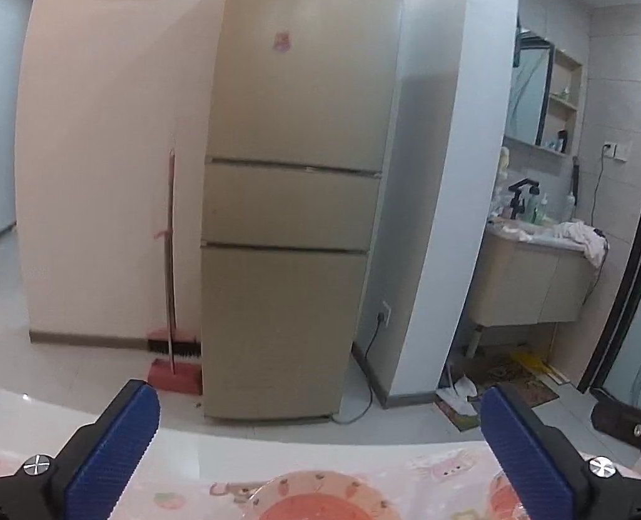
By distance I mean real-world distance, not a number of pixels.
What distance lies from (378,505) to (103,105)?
159.0 cm

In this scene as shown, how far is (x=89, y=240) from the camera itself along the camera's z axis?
4.676 feet

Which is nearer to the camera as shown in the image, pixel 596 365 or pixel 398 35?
pixel 398 35

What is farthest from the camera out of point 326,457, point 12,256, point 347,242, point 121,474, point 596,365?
point 12,256

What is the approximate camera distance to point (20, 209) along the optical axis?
1.31 metres

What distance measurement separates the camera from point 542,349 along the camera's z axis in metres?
2.09

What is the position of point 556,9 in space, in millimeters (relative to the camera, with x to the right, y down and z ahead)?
(1341, -1437, 1524)

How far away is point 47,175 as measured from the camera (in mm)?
1298

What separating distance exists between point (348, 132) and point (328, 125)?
0.209ft

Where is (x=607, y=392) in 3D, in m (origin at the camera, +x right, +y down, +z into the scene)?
(1.619, 0.726, 1.621)

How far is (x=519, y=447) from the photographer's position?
83 millimetres

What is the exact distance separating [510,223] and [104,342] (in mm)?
1921

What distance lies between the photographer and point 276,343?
123.6 centimetres

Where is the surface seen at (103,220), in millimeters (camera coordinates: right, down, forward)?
(-902, -171, 1415)

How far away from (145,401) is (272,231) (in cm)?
102.2

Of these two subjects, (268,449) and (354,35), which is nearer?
(268,449)

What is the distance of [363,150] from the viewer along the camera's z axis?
108.8 centimetres

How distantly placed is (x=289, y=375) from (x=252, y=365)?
5.47 inches

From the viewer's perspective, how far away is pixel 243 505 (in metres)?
0.31

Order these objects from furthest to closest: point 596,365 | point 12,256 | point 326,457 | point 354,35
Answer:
1. point 12,256
2. point 596,365
3. point 354,35
4. point 326,457

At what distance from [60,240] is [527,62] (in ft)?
7.94

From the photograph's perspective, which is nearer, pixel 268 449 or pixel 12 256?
pixel 268 449

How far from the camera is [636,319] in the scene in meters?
1.51
